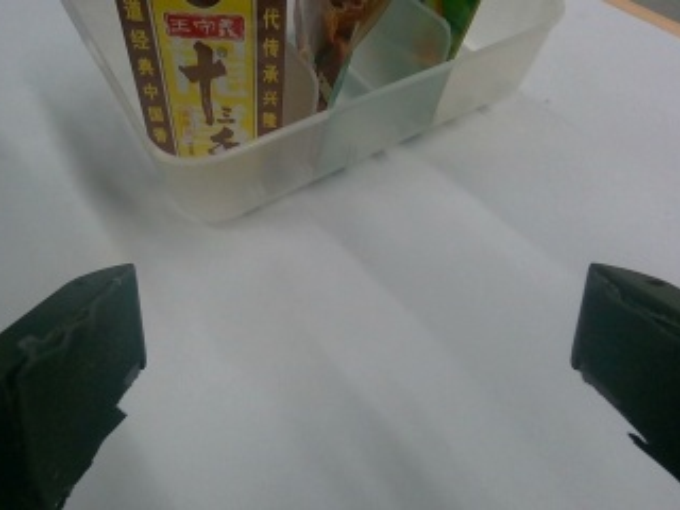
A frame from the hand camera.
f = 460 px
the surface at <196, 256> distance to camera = 20.7 cm
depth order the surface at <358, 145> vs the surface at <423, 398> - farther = the surface at <358, 145>
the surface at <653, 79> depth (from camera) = 29.8 cm
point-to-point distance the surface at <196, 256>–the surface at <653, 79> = 29.8 cm
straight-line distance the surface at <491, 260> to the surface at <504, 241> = 1.4 cm
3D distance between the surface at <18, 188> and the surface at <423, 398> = 21.9 cm
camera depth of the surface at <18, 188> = 22.4 cm
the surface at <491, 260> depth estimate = 21.4 cm
